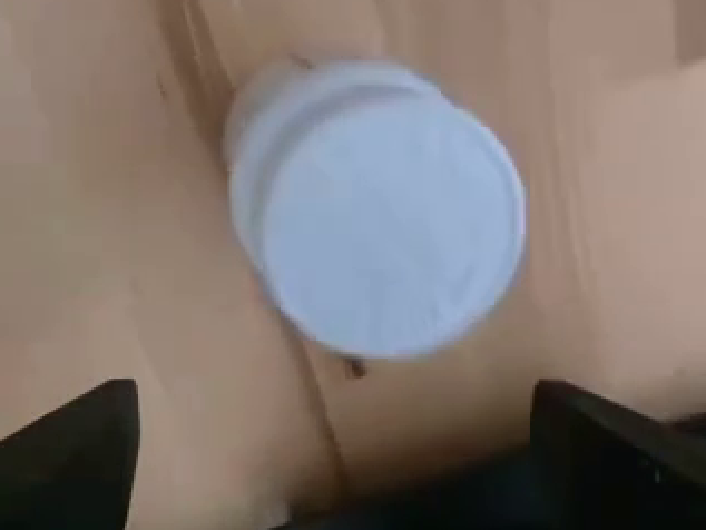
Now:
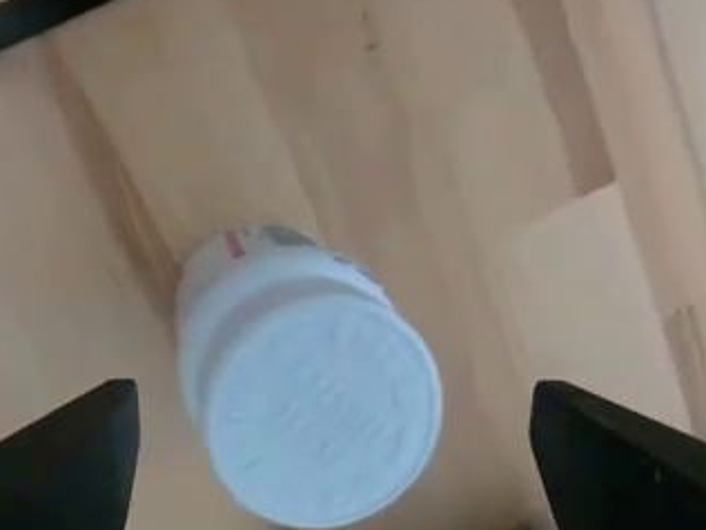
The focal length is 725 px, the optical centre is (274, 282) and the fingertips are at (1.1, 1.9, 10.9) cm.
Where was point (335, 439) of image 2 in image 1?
[403, 262]
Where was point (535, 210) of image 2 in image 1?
[629, 74]
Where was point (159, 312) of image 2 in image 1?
[204, 130]
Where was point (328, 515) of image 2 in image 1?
[381, 341]
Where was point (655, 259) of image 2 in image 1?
out of view
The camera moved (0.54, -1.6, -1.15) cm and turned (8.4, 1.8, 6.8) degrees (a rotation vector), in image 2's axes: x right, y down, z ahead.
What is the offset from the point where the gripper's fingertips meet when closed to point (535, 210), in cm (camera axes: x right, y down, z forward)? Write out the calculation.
Same point in image 1: (629, 74)
Lens distortion: small
With the camera's turn undone = (629, 74) rotated by (-8.4, -1.8, -6.8) degrees = (570, 150)
Disparity in y = 150 − 210 = -60 px
Pixels from centre = 150 − 282 = -132 px
Depth = (focal length × move down − pixels from centre × move ahead) / disparity = (725 × (-1.6) − (-132) × (-1.15)) / (-60) = (-1160 − 151.8) / (-60) = -1311.8 / (-60) = 21.9 cm
Right of the camera = (x − centre x) × depth / focal length = (535 − 274) × 21.9 / 725 = 7.9 cm
Down from the camera = (y − centre y) × depth / focal length = (210 − 282) × 21.9 / 725 = -2.2 cm
Offset = (right, down, depth) − fingertips = (7.9, -2.2, 21.9) − (1.1, 1.9, 10.9) = (6.8, -4.1, 11.0) cm
Would closing now pinch that exact spot? no
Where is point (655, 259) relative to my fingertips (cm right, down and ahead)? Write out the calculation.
Same point in image 1: out of view, so can't triangulate
Depth ≈ 22.5 cm
Right of the camera ≈ 12.0 cm
Down from the camera ≈ -0.7 cm
Offset = (right, down, depth) − fingertips = (12.0, -0.7, 22.5) − (1.1, 1.9, 10.9) = (10.9, -2.6, 11.6) cm
Would closing now pinch that exact spot? no
